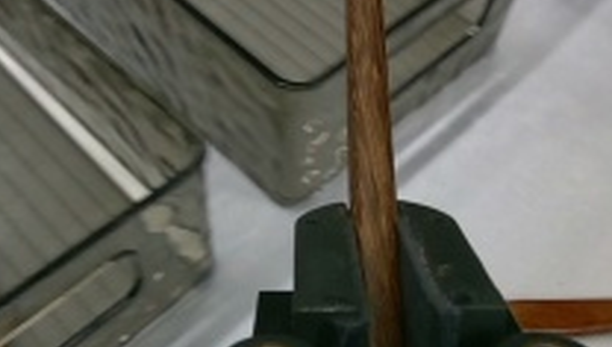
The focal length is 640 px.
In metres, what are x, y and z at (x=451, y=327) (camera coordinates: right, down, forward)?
(0.017, 0.018, 0.074)

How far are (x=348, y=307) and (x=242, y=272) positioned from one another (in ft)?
0.58

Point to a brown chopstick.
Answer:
[369, 80]

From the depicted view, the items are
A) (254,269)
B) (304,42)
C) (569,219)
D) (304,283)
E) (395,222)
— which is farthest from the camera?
(304,42)

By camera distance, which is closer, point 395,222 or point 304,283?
point 304,283

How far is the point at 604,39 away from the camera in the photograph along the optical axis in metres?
0.34

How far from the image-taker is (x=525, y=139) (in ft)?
0.97

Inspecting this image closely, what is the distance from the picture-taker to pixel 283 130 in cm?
22.7

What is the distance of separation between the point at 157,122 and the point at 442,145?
0.452 ft

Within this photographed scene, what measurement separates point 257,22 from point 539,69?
5.66 inches

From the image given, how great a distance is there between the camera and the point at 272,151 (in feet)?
0.80

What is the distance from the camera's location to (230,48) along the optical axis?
0.22 m

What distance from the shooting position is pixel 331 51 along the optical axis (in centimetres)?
31.8

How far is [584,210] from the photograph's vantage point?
27.6 centimetres

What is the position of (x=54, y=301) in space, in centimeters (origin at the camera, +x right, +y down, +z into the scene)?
(-6.9, 3.5, 17.5)

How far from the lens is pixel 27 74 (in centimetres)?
29.4

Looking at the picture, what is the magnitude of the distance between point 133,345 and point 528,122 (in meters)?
0.20

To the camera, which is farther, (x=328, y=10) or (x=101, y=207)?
(x=328, y=10)
